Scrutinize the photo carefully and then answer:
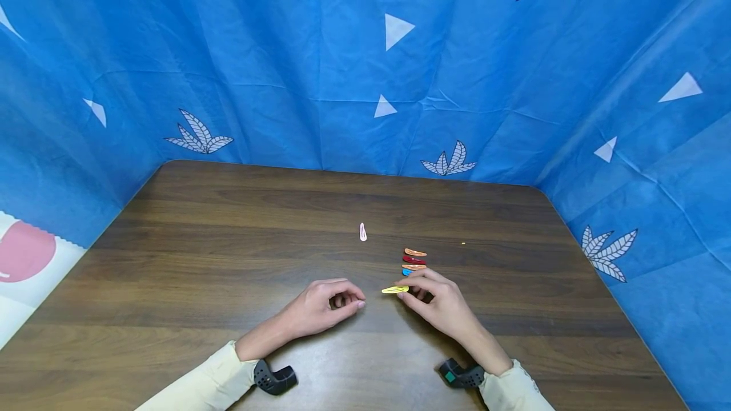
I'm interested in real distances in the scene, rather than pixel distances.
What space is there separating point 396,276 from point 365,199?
216 millimetres

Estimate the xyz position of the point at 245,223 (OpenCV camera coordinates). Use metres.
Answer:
(-0.254, 0.041, 0.551)

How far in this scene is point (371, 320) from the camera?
44.5cm

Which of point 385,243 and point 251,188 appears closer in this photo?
point 385,243

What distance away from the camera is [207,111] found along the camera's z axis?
1.829ft

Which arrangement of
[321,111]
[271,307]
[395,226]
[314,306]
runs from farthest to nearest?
1. [395,226]
2. [321,111]
3. [271,307]
4. [314,306]

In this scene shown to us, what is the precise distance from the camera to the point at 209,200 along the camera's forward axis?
0.579 m

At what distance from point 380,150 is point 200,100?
0.399 metres

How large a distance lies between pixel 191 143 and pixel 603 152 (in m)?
0.931

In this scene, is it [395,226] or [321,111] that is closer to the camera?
[321,111]

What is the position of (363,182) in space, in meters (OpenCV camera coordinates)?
(-0.007, -0.065, 0.682)

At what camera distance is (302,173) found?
67.1 centimetres

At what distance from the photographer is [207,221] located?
21.35 inches

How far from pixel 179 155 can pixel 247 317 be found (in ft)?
1.603

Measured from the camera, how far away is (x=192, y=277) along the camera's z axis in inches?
17.95

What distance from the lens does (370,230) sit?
0.571m

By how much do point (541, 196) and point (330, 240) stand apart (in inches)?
23.03

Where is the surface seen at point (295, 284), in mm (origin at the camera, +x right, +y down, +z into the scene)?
(-128, 157, 471)

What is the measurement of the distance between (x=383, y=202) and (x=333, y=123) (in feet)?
0.746

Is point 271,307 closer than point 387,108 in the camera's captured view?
Yes

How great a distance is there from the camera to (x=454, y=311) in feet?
1.304

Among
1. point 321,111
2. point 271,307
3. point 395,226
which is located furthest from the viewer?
point 395,226

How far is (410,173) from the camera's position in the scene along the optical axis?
0.711 meters
